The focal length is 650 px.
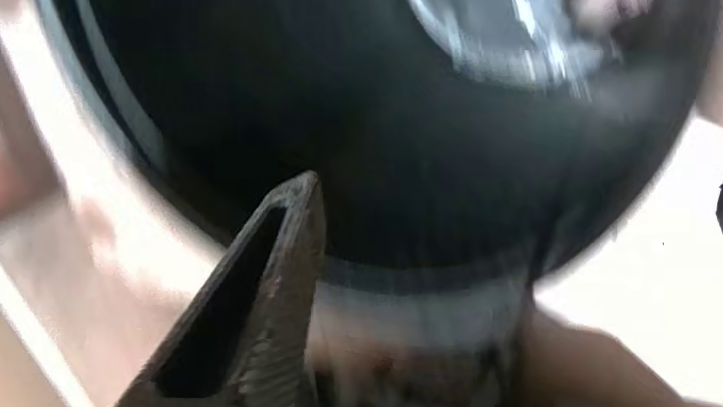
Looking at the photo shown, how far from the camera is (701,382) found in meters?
0.526

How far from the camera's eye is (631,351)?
54.7 centimetres

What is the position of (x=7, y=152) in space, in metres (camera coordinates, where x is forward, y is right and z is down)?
(0.725, -0.354, -0.051)

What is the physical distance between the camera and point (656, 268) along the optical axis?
0.499 meters

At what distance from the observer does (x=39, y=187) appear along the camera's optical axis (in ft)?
2.468

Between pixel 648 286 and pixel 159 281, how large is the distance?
55.9cm

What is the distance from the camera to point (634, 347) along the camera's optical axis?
54.4 cm

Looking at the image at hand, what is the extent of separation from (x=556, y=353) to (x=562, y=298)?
0.208 ft

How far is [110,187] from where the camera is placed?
2.494 ft

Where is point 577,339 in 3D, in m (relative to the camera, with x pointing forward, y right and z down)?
(0.567, 0.197, 0.125)

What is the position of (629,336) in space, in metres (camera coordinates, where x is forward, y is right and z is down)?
(0.540, 0.236, 0.118)

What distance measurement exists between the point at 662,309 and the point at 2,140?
0.661m

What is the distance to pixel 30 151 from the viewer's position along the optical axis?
74.3cm

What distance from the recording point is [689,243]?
0.477m

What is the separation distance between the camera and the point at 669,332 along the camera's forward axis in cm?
52.0
